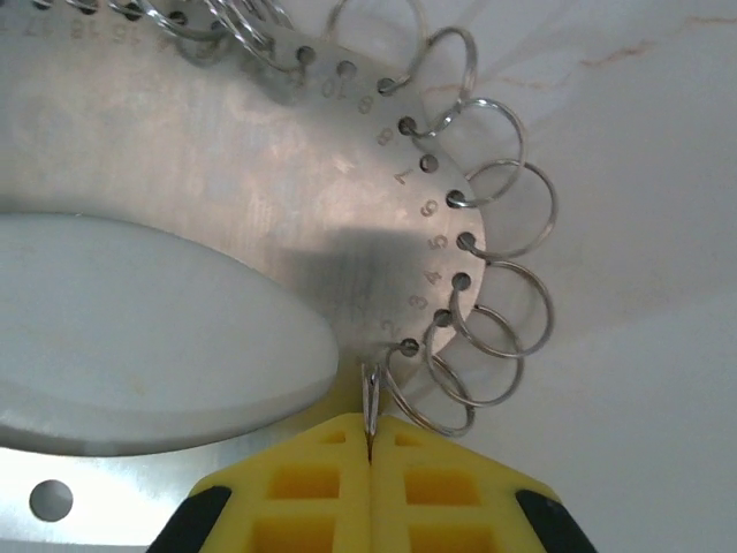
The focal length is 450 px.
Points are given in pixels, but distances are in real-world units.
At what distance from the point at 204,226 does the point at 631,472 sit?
118mm

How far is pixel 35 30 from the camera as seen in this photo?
0.330 feet

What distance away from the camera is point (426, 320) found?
10.4cm

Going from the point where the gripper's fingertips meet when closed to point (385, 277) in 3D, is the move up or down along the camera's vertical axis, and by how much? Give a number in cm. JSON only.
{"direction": "up", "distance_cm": 3.3}

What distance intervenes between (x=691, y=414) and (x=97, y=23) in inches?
6.61

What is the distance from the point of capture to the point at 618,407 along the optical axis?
10.9cm

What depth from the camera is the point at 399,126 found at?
0.104 m

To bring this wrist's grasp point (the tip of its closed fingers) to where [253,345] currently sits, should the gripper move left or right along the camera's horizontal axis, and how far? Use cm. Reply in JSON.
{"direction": "left", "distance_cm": 2.7}

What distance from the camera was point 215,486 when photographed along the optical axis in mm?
64

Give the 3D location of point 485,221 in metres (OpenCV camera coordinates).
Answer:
(0.028, -0.013, 0.108)

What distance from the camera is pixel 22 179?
0.102 meters

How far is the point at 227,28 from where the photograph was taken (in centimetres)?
10.0

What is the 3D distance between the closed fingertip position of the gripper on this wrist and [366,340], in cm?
2.2

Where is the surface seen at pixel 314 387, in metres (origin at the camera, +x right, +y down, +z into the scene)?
(-0.012, 0.025, 0.103)

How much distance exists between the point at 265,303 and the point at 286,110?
4.5cm

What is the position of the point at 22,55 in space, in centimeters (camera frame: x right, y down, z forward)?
(-7.7, -5.0, 10.1)

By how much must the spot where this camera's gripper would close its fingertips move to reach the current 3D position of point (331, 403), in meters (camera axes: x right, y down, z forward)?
(-0.009, -0.004, 0.010)

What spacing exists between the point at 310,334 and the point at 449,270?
1.39 inches

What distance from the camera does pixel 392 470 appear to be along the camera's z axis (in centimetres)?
6.9

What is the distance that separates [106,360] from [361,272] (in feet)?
0.199

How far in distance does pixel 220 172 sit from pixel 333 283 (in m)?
0.036

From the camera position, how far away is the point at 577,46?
0.358ft
